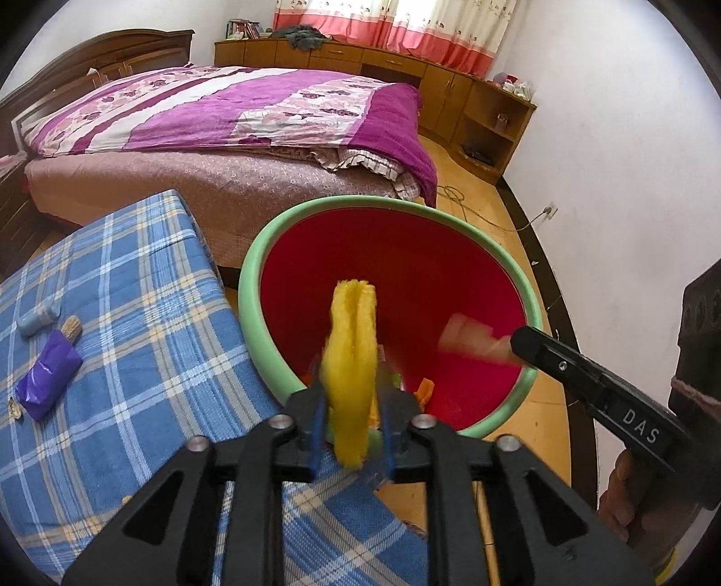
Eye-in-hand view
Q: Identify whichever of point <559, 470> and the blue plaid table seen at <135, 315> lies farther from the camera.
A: point <559, 470>
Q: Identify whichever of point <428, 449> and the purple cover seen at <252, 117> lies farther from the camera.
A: purple cover seen at <252, 117>
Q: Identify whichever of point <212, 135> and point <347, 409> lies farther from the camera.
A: point <212, 135>
